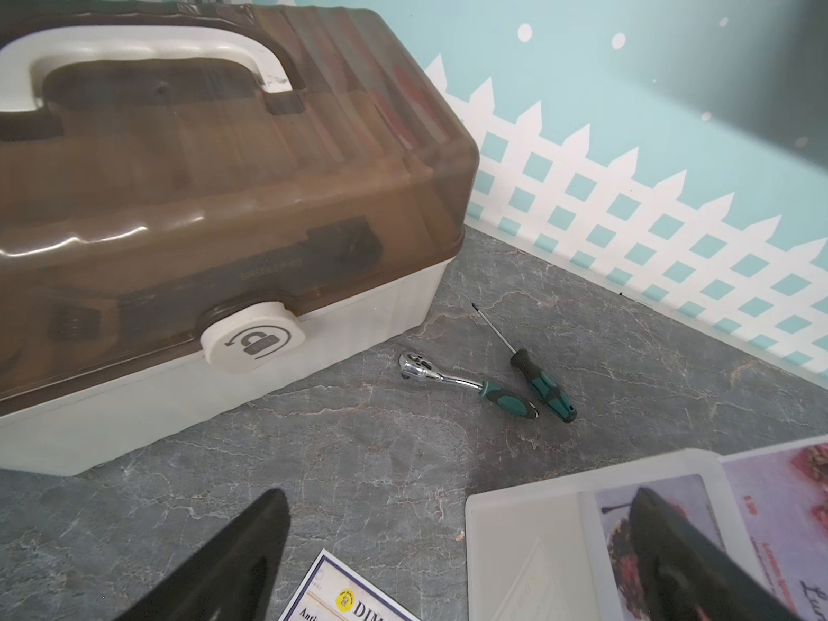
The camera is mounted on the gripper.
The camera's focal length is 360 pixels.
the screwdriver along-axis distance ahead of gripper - 232 mm
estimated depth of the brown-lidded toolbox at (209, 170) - 160 mm
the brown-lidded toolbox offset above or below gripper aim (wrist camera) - 68 mm up
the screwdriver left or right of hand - right
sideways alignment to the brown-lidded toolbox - 111 mm left
